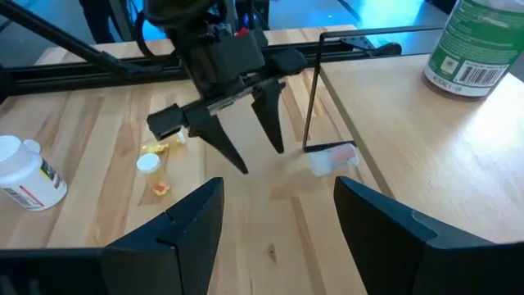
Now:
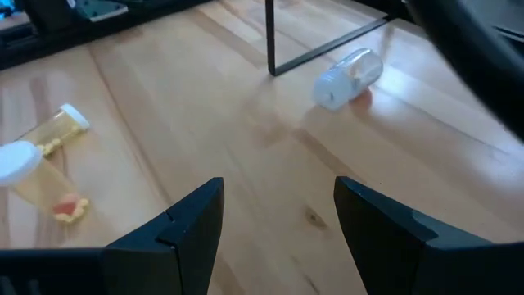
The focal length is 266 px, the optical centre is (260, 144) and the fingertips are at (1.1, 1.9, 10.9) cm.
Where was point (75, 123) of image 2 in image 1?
[179, 138]
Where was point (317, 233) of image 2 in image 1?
[271, 263]
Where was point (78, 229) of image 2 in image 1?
[161, 200]
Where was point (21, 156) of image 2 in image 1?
[152, 163]
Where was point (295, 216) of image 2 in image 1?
[263, 247]
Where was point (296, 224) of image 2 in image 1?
[261, 256]
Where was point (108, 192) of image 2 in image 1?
[180, 187]
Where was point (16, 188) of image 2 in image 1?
[144, 174]
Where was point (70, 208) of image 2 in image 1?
[161, 189]
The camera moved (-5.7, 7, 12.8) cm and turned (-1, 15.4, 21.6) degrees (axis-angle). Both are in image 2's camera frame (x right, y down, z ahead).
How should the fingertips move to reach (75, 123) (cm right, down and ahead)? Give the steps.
Same point in image 1: (179, 138)
Lens distortion: small
Without the rotation = (179, 138) rotated by (1, -15.4, -21.6) degrees = (97, 181)
Disparity in y = 181 - 123 = 58 px
Pixels from centre = 181 - 144 = 37 px
Depth = (focal length × move down - pixels from centre × move ahead) / disparity = (266 × 7 - 37 × 12.8) / 58 = (1862 - 473.6) / 58 = 1388.4 / 58 = 23.9 cm
Right of the camera ≈ -16.8 cm
Down from the camera ≈ -1.9 cm
Offset = (right, down, depth) - fingertips = (-16.8, -1.9, 23.9) - (1.1, 1.9, 10.9) = (-17.9, -3.8, 13.0) cm
Between the fingers? no
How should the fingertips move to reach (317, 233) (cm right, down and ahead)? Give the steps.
Same point in image 1: (271, 263)
Lens distortion: small
Without the rotation = (271, 263) rotated by (1, -15.4, -21.6) degrees = (243, 259)
Disparity in x = 243 - 317 = -74 px
Pixels from centre = 243 - 260 = -17 px
Depth = (focal length × move right - pixels from centre × move ahead) / disparity = (266 × (-5.7) - (-17) × 12.8) / (-74) = (-1516.2 - (-217.6)) / (-74) = -1298.6 / (-74) = 17.5 cm
Right of the camera = (x - centre x) × depth / focal length = (317 - 260) × 17.5 / 266 = 3.8 cm
Down from the camera = (y - centre y) × depth / focal length = (233 - 144) × 17.5 / 266 = 5.9 cm
Offset = (right, down, depth) - fingertips = (3.8, 5.9, 17.5) - (1.1, 1.9, 10.9) = (2.7, 4.0, 6.6) cm
Between the fingers? no
